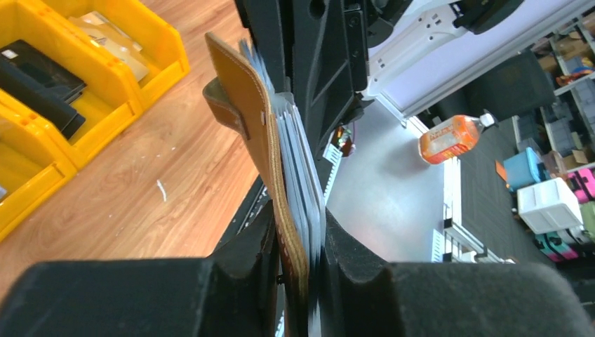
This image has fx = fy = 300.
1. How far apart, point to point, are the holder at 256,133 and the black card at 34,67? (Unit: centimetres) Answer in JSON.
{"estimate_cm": 42}
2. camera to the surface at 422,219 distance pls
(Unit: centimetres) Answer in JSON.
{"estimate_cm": 80}
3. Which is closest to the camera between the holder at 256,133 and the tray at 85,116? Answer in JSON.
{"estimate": "holder"}
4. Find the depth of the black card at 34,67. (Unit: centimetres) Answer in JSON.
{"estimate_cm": 38}
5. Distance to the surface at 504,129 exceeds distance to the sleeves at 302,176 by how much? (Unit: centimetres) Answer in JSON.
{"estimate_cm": 458}
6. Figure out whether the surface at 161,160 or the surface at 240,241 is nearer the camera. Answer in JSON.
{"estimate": "surface at 240,241"}
